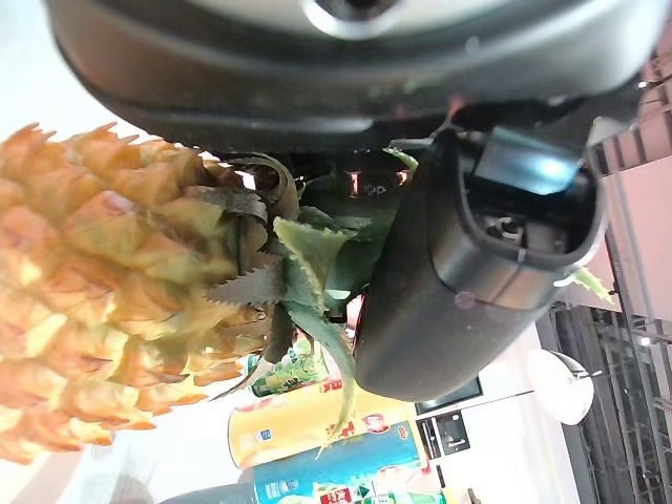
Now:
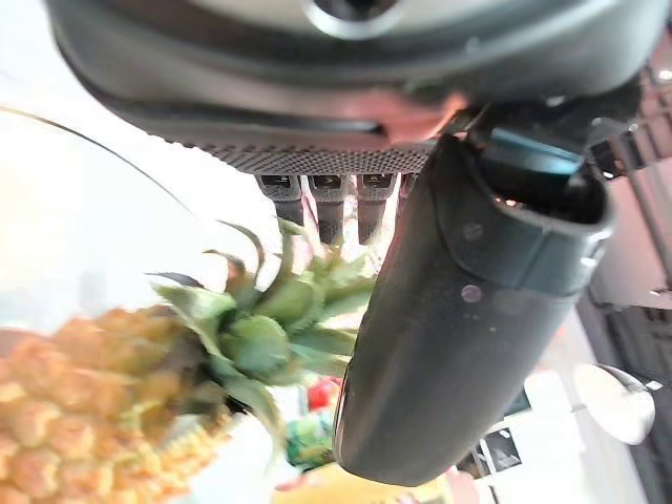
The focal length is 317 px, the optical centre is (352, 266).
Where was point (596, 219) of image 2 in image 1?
on the gripper
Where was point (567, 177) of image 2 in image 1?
on the gripper
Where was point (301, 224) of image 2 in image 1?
hidden
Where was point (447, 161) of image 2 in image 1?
on the gripper
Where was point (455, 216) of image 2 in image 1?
on the gripper
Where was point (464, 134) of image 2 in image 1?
on the gripper
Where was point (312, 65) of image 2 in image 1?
on the gripper
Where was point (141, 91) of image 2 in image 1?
on the gripper
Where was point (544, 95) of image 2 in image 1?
on the gripper
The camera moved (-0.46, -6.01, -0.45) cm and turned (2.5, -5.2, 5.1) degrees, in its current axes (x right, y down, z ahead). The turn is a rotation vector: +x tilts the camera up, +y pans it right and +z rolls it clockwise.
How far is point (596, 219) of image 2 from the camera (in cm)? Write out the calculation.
Match in image 1: it moves with the camera, so can't triangulate
Depth by eye ≈ 5.1 cm
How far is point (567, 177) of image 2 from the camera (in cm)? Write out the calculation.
Match in image 1: it moves with the camera, so can't triangulate
Depth by eye ≈ 5.3 cm
